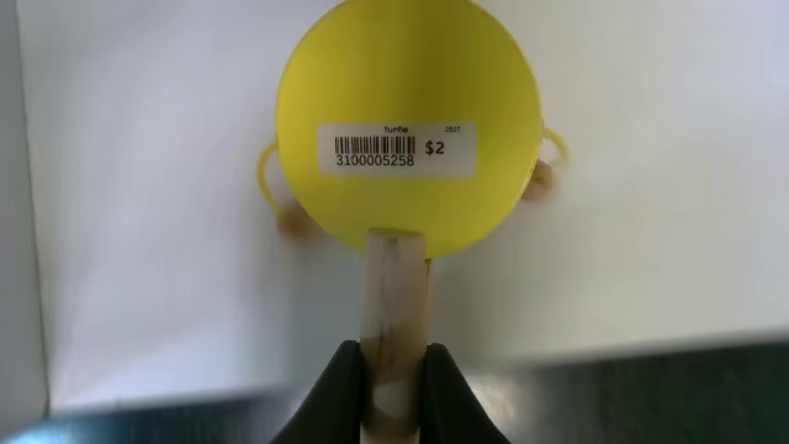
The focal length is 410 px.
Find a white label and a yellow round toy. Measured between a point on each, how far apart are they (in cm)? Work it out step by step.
White label: pixel (397, 147), depth: about 8.3 cm
Yellow round toy: pixel (407, 123), depth: about 8.2 cm
Offset in the image plane: about 0.5 cm
Depth offset = 8.3 - 8.2 = 0.1 cm
Total distance = sqrt(offset in the image plane^2 + depth offset^2) = sqrt(0.5^2 + 0.1^2) = 0.5 cm
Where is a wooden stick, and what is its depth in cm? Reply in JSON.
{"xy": [397, 307], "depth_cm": 8.6}
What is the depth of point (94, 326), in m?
0.12
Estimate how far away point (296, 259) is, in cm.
12.3
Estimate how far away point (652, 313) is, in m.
0.12
